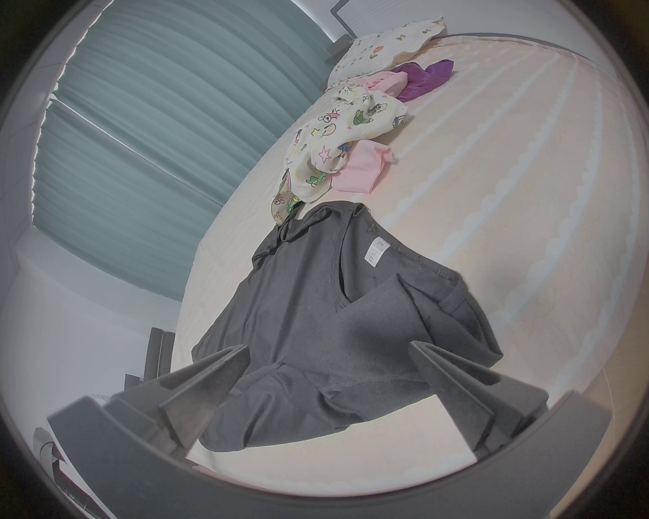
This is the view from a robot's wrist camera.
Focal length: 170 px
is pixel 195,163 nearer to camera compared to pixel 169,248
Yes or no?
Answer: Yes.
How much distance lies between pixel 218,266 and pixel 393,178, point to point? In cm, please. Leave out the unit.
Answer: 62.1
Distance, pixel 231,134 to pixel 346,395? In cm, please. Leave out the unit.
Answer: 167.0
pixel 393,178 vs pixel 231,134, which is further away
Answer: pixel 231,134
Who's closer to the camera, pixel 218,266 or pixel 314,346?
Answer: pixel 314,346
